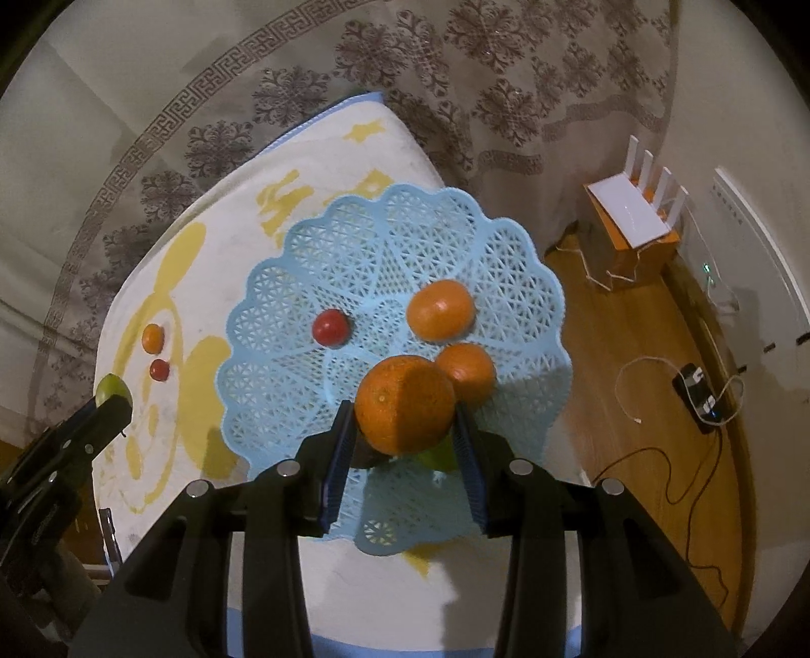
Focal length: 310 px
estimated depth of the red tomato ... 20.9 cm
the red tomato grasp width ... 2.8 cm
nearer of the white router and the patterned curtain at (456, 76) ... the patterned curtain
